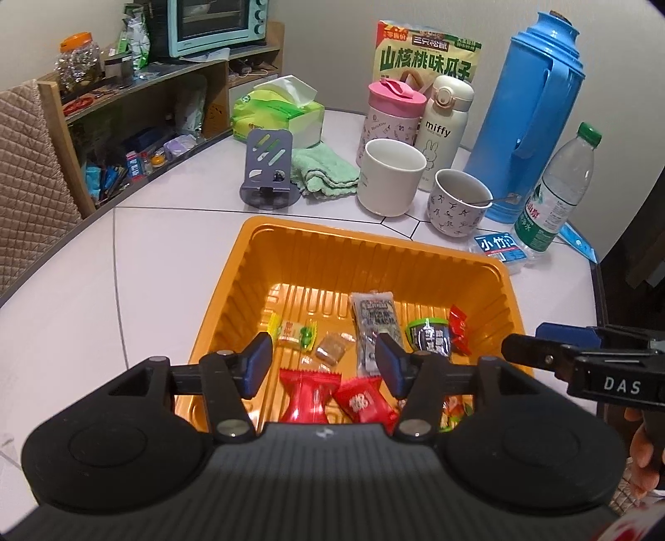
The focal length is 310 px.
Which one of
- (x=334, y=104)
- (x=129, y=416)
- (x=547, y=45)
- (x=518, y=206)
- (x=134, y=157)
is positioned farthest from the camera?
(x=334, y=104)

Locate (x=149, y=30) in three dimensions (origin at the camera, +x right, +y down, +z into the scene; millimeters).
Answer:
(-584, -777, 693)

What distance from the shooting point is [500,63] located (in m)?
0.752

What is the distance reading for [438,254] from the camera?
294 mm

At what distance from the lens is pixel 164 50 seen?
743 mm

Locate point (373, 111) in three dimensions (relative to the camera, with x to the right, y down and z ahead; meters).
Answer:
(0.075, -0.230, 0.431)

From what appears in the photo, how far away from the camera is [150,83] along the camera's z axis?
2.215ft

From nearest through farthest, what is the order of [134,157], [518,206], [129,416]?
1. [129,416]
2. [518,206]
3. [134,157]

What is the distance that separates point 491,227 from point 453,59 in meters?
0.308

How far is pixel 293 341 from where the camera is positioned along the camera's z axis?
0.899 feet

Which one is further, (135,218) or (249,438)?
(135,218)

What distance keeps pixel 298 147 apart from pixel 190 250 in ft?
0.833

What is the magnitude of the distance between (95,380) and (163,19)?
3.352ft

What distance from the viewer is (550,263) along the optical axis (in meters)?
0.413

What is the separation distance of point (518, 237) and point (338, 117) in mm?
462

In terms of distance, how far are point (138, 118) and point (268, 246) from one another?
1.142 m

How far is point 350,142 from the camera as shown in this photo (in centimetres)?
56.7

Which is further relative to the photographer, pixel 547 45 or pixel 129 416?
pixel 547 45

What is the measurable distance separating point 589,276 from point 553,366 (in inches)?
17.22

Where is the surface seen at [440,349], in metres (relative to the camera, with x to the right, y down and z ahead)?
(0.112, 0.083, 0.276)

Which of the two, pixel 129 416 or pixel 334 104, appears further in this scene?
pixel 334 104

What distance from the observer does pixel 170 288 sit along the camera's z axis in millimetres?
311

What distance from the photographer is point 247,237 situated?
28.0 centimetres
